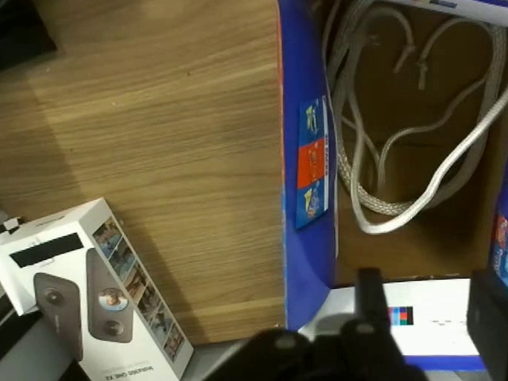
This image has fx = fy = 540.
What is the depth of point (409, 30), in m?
0.49
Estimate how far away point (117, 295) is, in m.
0.60
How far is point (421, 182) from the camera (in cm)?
56.2
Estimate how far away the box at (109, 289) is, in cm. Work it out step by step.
Real size ≈ 12.4 cm
Edge pixels: (51, 324), (145, 268)
Size in the image = √((145 − 51)² + (324 − 268)²) = 109 px
Depth = focal length × real size / size in the image = 540 × 12.4 / 109 = 61.4 cm
